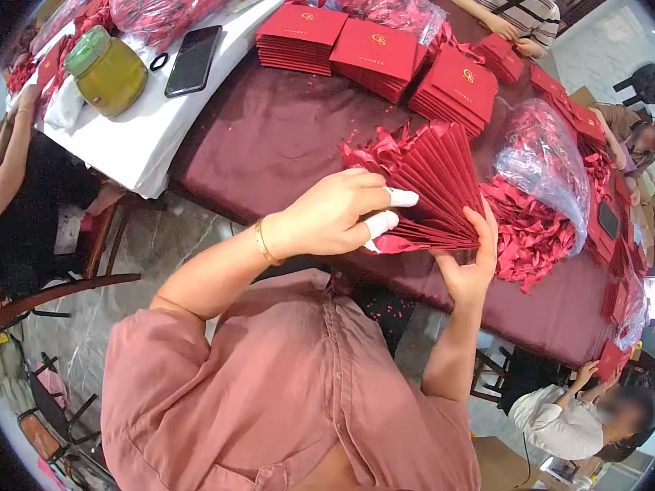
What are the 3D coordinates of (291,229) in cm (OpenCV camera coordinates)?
(-3.6, -1.6, 24.4)

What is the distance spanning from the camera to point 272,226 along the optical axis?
0.810 feet

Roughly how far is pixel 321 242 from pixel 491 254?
206 mm

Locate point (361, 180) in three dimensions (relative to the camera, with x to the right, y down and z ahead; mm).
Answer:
(33, -64, 240)

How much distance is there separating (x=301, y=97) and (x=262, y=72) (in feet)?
0.34

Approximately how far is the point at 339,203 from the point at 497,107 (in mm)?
541

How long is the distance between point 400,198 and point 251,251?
16.0cm

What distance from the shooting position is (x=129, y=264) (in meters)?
1.02

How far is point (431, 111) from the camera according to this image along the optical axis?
38.1 cm

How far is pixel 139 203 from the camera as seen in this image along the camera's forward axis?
3.209ft

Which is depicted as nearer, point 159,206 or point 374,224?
point 374,224

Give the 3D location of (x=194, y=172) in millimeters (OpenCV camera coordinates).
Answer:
(-219, -118, 359)

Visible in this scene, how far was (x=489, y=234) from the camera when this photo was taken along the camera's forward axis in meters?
0.26

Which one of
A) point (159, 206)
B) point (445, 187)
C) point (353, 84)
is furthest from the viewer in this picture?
point (159, 206)

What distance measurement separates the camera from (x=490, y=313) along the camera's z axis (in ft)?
1.41

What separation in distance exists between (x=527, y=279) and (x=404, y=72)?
490mm

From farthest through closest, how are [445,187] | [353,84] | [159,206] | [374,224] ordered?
[159,206], [353,84], [445,187], [374,224]

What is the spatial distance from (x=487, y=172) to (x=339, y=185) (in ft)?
1.30

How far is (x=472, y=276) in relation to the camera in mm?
272

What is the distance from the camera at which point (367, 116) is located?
39.9 cm

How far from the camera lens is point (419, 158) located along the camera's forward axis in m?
0.27

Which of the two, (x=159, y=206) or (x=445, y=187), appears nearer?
(x=445, y=187)
